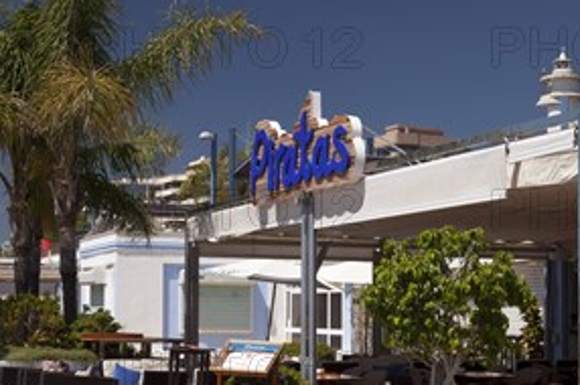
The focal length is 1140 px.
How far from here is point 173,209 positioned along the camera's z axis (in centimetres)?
3066

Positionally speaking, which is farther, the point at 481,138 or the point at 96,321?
the point at 96,321

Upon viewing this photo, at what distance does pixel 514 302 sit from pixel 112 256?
88.2ft

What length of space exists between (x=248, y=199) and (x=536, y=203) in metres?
4.69

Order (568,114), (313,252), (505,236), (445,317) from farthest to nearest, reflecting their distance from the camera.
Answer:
1. (505,236)
2. (313,252)
3. (568,114)
4. (445,317)

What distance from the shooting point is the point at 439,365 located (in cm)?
853

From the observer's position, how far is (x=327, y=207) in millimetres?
14246

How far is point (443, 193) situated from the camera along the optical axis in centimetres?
1203

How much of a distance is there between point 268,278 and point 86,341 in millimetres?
3664

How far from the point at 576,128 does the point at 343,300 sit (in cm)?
2096

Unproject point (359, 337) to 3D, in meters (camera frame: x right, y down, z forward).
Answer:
(1.79, 3.71, 28.97)

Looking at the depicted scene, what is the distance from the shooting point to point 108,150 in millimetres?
21498

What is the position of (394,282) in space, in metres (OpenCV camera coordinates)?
(0.76, 0.66, 8.23)

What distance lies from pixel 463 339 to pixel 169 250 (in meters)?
26.4

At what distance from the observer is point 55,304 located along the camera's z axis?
1994cm

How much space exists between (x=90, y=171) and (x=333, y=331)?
38.1ft

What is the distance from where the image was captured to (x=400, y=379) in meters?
15.8

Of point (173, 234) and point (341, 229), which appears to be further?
point (173, 234)

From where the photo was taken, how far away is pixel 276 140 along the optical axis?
1522 cm

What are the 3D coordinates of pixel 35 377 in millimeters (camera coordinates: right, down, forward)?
(-3411, 2485, 15096)

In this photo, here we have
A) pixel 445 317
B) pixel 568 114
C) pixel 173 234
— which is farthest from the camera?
pixel 173 234

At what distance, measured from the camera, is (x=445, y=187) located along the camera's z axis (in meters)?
12.0

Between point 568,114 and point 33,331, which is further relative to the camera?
point 33,331
